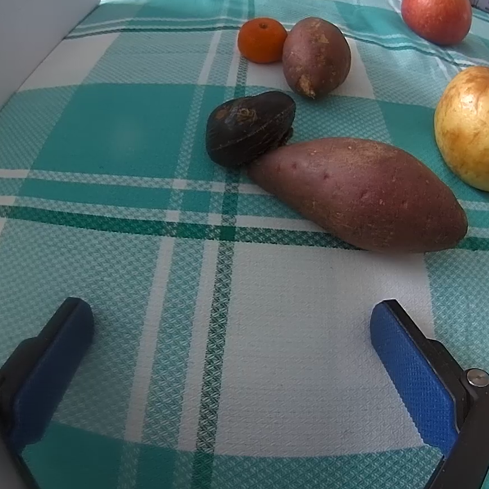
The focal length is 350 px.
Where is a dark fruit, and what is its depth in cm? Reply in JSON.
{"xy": [249, 128], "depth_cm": 13.4}
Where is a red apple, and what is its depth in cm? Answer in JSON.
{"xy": [436, 10], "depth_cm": 21.8}
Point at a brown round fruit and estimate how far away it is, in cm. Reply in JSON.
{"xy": [316, 56], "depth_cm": 15.8}
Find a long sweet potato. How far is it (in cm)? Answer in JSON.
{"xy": [363, 195], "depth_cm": 10.8}
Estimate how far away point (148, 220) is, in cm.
13.6
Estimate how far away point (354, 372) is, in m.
0.10
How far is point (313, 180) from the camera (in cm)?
11.7
